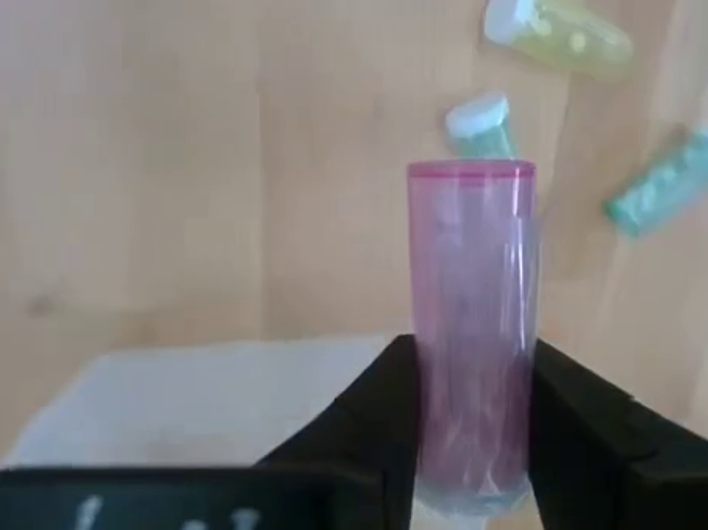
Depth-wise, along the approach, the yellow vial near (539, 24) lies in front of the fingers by 0.124 meters.
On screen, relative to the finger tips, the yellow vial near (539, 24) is higher.
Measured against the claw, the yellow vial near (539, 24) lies right.
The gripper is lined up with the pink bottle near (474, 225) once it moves 0.001 meters to the right and 0.034 meters up.
